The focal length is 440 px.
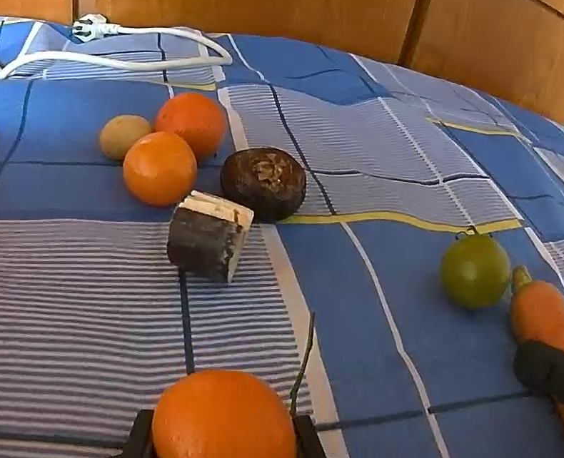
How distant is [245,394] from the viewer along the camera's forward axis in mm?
94

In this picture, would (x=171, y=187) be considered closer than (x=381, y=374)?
No

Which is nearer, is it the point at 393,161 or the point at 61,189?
the point at 61,189

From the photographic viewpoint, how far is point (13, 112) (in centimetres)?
23.0

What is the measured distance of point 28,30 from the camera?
0.34 meters

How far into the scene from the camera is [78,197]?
18.8cm

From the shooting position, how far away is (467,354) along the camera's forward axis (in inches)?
6.34

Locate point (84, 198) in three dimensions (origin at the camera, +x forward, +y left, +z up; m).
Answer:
(0.188, 0.090, 0.016)

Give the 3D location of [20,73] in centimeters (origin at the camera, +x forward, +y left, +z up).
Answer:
(25.8, 17.8, 12.0)

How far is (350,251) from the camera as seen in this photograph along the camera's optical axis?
197mm

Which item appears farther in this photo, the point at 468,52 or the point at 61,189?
the point at 468,52

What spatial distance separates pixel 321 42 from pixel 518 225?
0.33 metres

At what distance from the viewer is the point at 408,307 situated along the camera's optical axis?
6.90 inches

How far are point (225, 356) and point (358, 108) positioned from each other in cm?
25.0

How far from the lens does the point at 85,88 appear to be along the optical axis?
0.848 ft

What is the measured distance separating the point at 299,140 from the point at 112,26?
0.26 m

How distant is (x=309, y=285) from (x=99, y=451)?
102mm

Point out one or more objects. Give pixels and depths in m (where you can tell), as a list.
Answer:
- dark cut chunk (210,235): 0.148 m
- dark brown round fruit (262,183): 0.194 m
- green fruit (475,270): 0.175 m
- small tan fruit (125,137)
- blue checked bedspread (55,313): 0.134 m
- white power cable (82,60)
